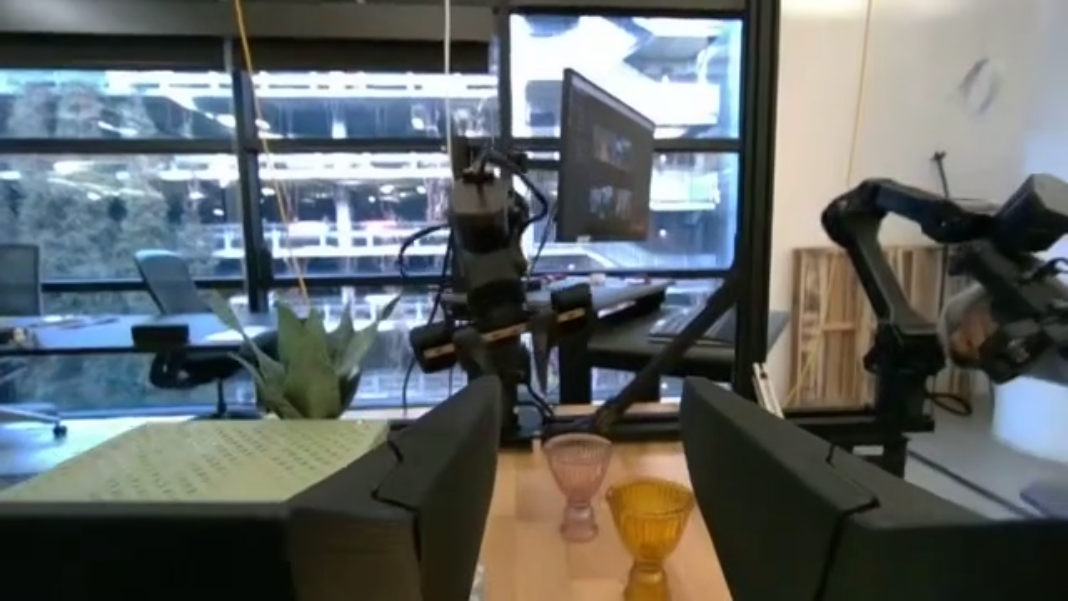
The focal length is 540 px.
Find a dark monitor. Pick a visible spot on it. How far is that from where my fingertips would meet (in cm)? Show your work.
Where the fingertips would meet: at (589, 400), depth: about 11.0 cm
Dark monitor: at (606, 132), depth: about 131.1 cm
Ahead = object depth - fingertip depth = 131.1 - 11.0 = 120.1 cm
Right of the fingertips: about 15.4 cm
Down from the fingertips: about -43.9 cm
Total distance = sqrt(ahead^2 + right^2 + down^2) = sqrt(120.1^2 + 15.4^2 + (-43.9)^2) = 128.8 cm
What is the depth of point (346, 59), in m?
3.077
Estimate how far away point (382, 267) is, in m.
3.275
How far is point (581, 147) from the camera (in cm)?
120.0
